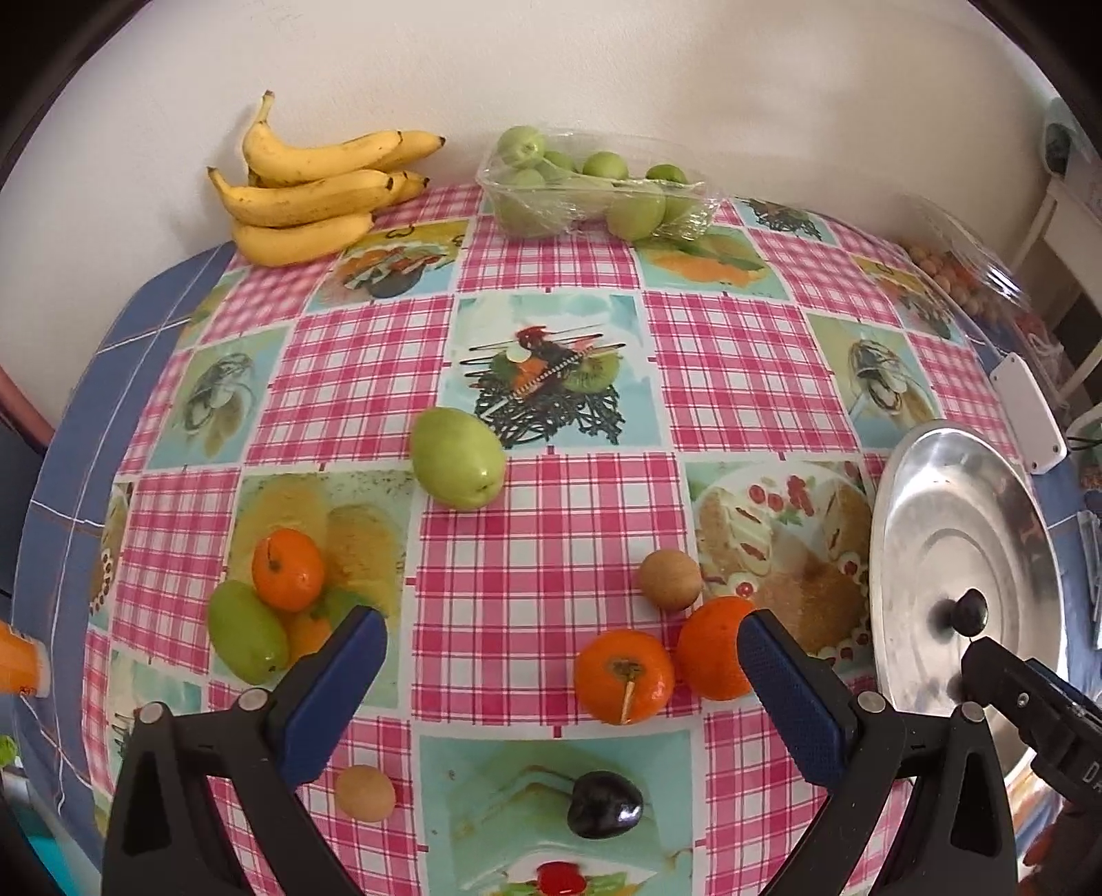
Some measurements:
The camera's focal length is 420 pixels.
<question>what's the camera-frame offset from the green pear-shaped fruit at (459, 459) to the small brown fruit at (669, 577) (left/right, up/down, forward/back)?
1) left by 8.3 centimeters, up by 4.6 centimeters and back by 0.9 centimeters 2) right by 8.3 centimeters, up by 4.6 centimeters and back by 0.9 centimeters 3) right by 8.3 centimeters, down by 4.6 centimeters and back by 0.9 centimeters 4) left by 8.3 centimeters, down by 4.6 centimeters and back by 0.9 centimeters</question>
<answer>3</answer>
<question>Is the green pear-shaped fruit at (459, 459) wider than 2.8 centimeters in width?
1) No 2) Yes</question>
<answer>2</answer>
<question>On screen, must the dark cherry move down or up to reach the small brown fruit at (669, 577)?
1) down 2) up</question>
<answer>2</answer>
